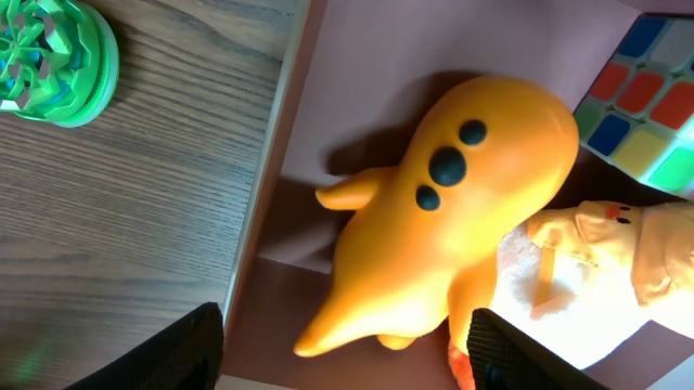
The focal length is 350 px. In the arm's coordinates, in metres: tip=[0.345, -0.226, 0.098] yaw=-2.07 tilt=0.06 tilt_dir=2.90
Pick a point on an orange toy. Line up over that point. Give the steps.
Orange toy: at (480, 172)
Where the gripper would land: (344, 192)
Gap right in the image ≈ 0.048 m
Gap up in the image ≈ 0.023 m
Image right, in the arm's axes = (cos(yaw), sin(yaw)) = (cos(-2.07), sin(-2.07)) = (-0.479, -0.878)
Image up, in the arm's axes = (-sin(yaw), cos(yaw)) = (0.878, -0.479)
Move = gap right × image right + gap up × image up = 0.048 × (-0.479, -0.878) + 0.023 × (0.878, -0.479) = (-0.003, -0.053) m
Target = tip + move = (0.345, -0.226) + (-0.003, -0.053) = (0.342, -0.279) m
Length of the move = √((-0.003)² + (-0.053)²) = 0.053 m
Lined up already (within 0.02 m)? 0.053 ≥ 0.02, so no
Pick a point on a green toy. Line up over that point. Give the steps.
Green toy: at (59, 47)
Where the gripper would land: (344, 192)
Gap right in the image ≈ -0.103 m
Gap up in the image ≈ 0.061 m
Image right, in the arm's axes = (cos(yaw), sin(yaw)) = (cos(-2.07), sin(-2.07)) = (-0.479, -0.878)
Image up, in the arm's axes = (-sin(yaw), cos(yaw)) = (0.878, -0.479)
Move = gap right × image right + gap up × image up = -0.103 × (-0.479, -0.878) + 0.061 × (0.878, -0.479) = (0.103, 0.061) m
Target = tip + move = (0.345, -0.226) + (0.103, 0.061) = (0.448, -0.165) m
Length of the move = √(0.103² + 0.061²) = 0.120 m
Lined up already (within 0.02 m)? 0.120 ≥ 0.02, so no
